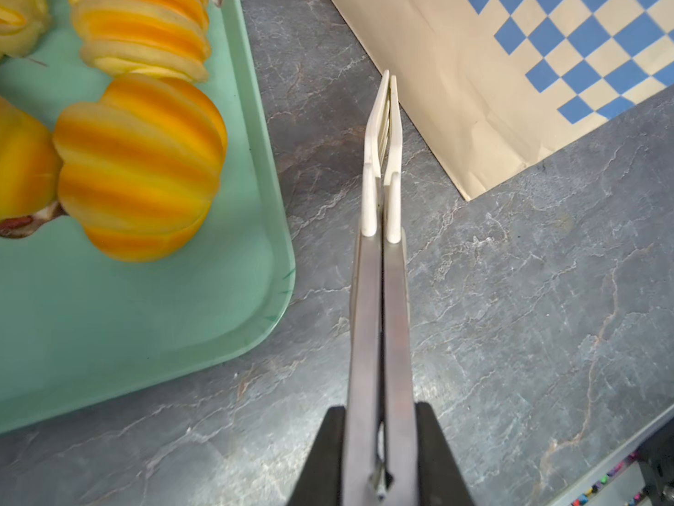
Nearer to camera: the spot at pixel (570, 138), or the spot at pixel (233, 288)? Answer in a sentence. Of the spot at pixel (570, 138) and the spot at pixel (233, 288), the one in front from the camera's view is the spot at pixel (570, 138).
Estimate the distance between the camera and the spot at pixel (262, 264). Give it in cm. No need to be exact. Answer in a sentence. In camera coordinates, the spot at pixel (262, 264) has a depth of 20 centimetres.
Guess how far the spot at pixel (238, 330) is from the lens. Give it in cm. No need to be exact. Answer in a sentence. Relative to the camera, the spot at pixel (238, 330) sits at a depth of 19 centimetres.
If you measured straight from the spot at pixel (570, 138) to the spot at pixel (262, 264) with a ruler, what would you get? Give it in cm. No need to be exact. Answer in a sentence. The spot at pixel (570, 138) and the spot at pixel (262, 264) sit about 19 centimetres from each other.
